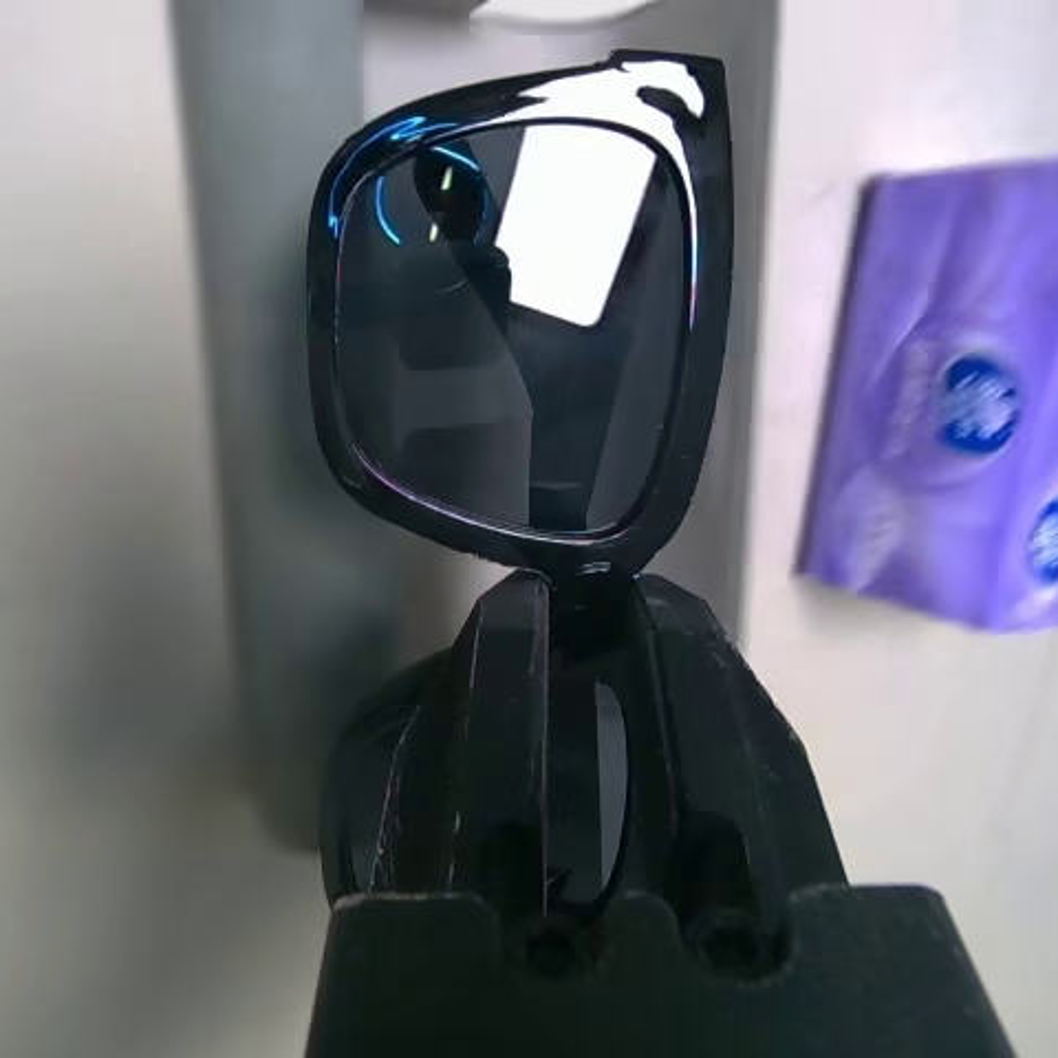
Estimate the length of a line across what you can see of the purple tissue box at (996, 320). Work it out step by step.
Actual size ≈ 11.4 cm
Opposite edges: (916, 606), (1041, 163)
Size in the image = √((1041 − 916)² + (606 − 163)²) = 460 px
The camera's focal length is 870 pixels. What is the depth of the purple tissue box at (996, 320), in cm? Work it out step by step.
Distance = focal length × actual size ÷ size in the image = 870 × 11.4 ÷ 460 = 21.6 cm
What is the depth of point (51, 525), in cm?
13.9
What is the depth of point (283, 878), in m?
0.181
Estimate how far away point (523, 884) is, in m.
0.077
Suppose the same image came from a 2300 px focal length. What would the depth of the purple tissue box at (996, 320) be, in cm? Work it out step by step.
Distance = focal length × actual size ÷ size in the image = 2300 × 11.4 ÷ 460 = 57.0 cm
